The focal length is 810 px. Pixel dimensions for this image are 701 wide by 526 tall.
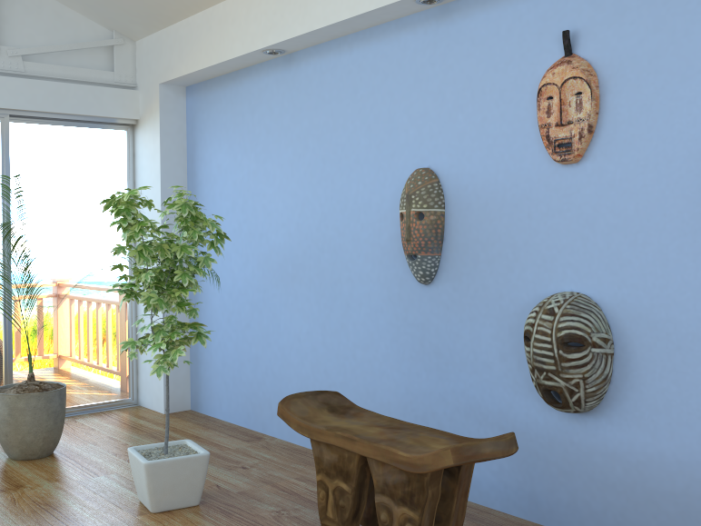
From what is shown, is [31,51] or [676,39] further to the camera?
[31,51]

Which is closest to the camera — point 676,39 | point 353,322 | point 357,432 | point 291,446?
point 676,39

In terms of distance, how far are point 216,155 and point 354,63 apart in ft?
4.67

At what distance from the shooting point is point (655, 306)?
9.45 ft

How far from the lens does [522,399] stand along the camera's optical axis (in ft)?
11.0

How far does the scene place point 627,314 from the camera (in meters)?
2.96

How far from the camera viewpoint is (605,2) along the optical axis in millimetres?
2976

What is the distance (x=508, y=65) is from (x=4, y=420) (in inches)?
122

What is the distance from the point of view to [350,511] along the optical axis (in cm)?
305

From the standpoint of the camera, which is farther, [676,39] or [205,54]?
[205,54]

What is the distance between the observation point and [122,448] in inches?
177

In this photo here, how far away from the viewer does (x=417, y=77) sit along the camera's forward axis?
3.73m

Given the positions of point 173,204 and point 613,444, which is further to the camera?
point 173,204

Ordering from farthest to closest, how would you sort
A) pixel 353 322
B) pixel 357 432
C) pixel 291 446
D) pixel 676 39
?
1. pixel 291 446
2. pixel 353 322
3. pixel 357 432
4. pixel 676 39

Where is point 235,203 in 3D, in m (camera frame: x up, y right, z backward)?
(0.37, -0.71, -4.97)

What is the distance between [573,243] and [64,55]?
3.74 m

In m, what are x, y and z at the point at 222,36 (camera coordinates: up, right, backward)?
(1.33, -0.75, -4.66)

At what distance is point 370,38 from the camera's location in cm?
397

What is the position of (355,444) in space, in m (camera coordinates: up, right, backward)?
(-0.66, 0.02, -2.98)

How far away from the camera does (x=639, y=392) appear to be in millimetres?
2939

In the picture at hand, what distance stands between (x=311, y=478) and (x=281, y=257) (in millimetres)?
1287

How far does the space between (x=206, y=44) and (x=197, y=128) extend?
2.24 ft

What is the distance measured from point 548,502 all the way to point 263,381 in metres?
2.02
